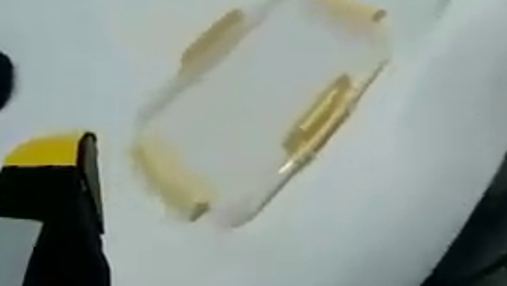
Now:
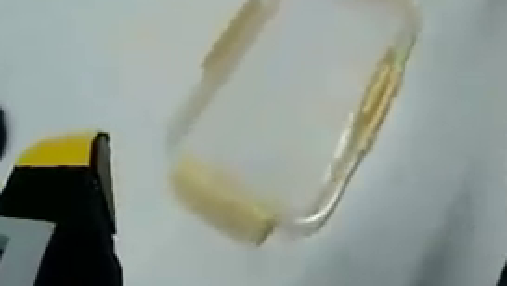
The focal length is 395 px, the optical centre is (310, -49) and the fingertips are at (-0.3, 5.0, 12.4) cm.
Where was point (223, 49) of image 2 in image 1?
[203, 48]
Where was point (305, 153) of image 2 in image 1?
[251, 153]
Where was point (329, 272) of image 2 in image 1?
[255, 258]
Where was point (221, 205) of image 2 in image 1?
[167, 182]
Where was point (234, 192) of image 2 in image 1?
[180, 174]
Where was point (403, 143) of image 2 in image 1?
[349, 161]
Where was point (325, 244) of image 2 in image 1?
[255, 234]
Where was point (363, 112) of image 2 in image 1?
[300, 128]
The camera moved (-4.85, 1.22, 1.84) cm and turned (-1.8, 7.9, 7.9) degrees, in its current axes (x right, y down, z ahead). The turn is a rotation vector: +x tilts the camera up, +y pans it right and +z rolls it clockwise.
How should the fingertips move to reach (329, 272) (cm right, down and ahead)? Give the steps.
In image 1: (255, 258)
Lens distortion: too large to triangulate
Estimated depth ≈ 15.6 cm
Right of the camera ≈ 1.0 cm
Down from the camera ≈ 16.8 cm
Offset = (right, down, depth) - fingertips = (1.0, 16.8, 15.6) - (-0.3, 5.0, 12.4) = (1.3, 11.8, 3.2) cm
Would the fingertips close on that exact spot? no
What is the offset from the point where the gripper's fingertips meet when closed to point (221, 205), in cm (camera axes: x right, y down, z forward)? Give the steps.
In image 1: (167, 182)
Lens distortion: too large to triangulate
Estimated depth ≈ 18.5 cm
Right of the camera ≈ -5.0 cm
Down from the camera ≈ 14.3 cm
Offset = (right, down, depth) - fingertips = (-5.0, 14.3, 18.5) - (-0.3, 5.0, 12.4) = (-4.7, 9.3, 6.1) cm
Would the fingertips close on that exact spot? no
